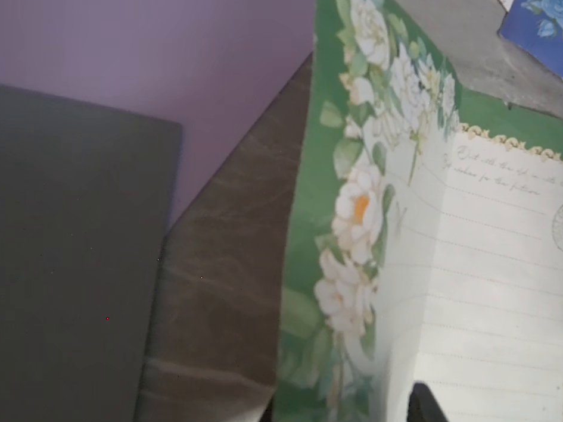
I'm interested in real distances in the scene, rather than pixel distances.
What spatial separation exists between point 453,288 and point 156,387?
9.7cm

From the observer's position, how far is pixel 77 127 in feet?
0.377

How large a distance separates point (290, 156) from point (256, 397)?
68 mm

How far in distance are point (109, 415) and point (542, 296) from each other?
0.147m

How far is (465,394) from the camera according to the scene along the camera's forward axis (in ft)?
0.453

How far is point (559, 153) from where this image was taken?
0.141m

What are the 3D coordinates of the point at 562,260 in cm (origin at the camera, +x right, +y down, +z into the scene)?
(11.2, 1.9, 14.3)

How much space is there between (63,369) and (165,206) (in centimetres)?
4.5

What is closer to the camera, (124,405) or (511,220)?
(124,405)

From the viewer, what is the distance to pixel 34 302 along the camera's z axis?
0.115 meters

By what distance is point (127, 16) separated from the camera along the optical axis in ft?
0.381

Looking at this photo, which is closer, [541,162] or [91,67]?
[91,67]

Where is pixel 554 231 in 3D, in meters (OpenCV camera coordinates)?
(0.108, 0.008, 0.142)

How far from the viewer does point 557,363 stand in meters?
0.144

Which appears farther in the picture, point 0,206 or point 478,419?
point 478,419

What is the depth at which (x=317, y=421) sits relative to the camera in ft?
0.207

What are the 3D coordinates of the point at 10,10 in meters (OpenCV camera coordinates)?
(-0.067, -0.048, 0.112)

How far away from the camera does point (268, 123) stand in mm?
124

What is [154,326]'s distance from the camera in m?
0.121

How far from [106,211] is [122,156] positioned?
1.4cm

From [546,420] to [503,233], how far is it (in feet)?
0.233
